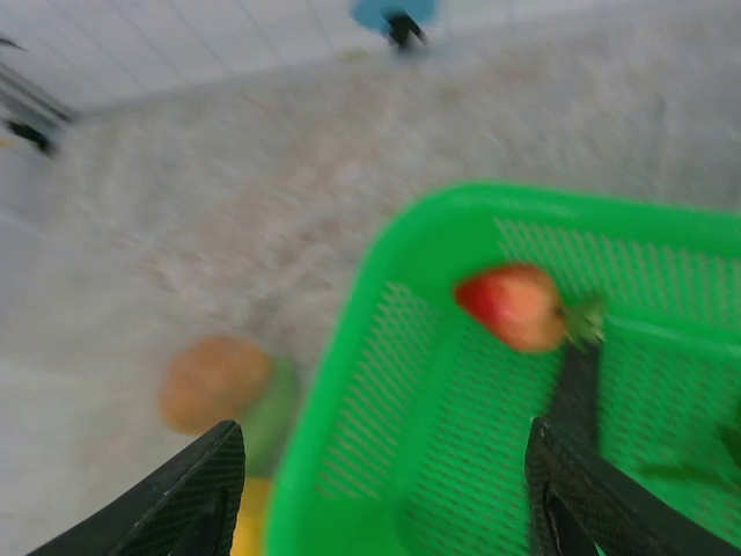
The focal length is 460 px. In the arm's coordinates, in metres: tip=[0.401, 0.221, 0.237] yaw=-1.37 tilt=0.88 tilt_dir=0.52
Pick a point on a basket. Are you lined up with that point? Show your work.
Basket: at (402, 463)
Going straight down, the gripper lands at: (511, 449)
Error right in the picture ≈ -0.071 m
Error up in the picture ≈ -0.009 m
Picture right, in the arm's axes = (cos(yaw), sin(yaw)) = (cos(-1.37), sin(-1.37)) = (0.199, -0.980)
Picture up, in the arm's axes = (-sin(yaw), cos(yaw)) = (0.980, 0.199)
Move = error right × picture right + error up × picture up = -0.071 × (0.199, -0.980) + (-0.009) × (0.980, 0.199) = (-0.023, 0.068) m
New position = tip + move = (0.401, 0.221) + (-0.023, 0.068) = (0.378, 0.289) m
Distance to move = √((-0.023)² + 0.068²) = 0.072 m
Lined up (within 0.02 m)? 0.072 ≥ 0.02, so no
